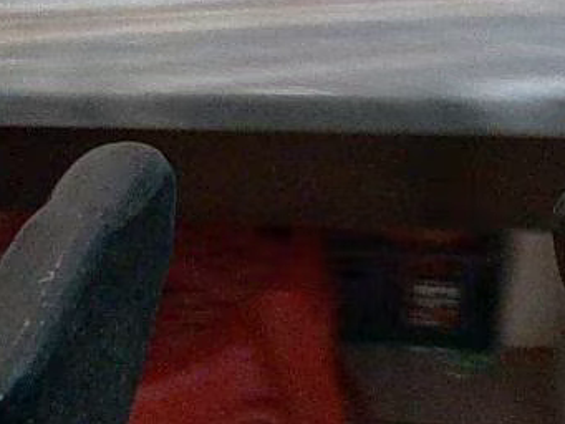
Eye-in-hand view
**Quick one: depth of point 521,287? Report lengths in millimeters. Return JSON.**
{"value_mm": 888}

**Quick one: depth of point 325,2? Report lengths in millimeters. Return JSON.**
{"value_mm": 285}

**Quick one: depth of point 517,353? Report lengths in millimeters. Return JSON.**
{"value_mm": 988}

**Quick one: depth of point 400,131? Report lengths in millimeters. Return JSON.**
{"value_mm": 230}

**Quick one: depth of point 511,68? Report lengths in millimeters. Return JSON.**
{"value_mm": 228}

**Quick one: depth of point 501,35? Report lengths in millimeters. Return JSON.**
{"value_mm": 247}

